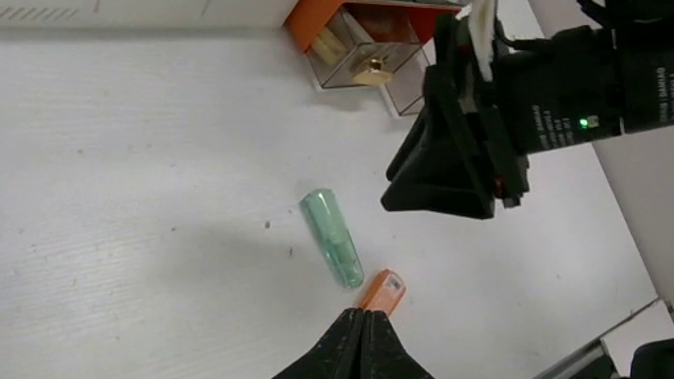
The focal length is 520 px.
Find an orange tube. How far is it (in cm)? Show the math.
Location: (383, 289)
Edges: (368, 284), (397, 303)
Apparent size = sqrt((397 - 368)^2 + (303 - 284)^2) = 35 px
Actual size: about 3.0 cm
Distance from the camera = focal length * actual size / apparent size = 520 * 3.0 / 35 = 44.6 cm
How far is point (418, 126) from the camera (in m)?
0.331
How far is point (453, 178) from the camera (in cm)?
31.2
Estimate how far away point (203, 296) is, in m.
0.347
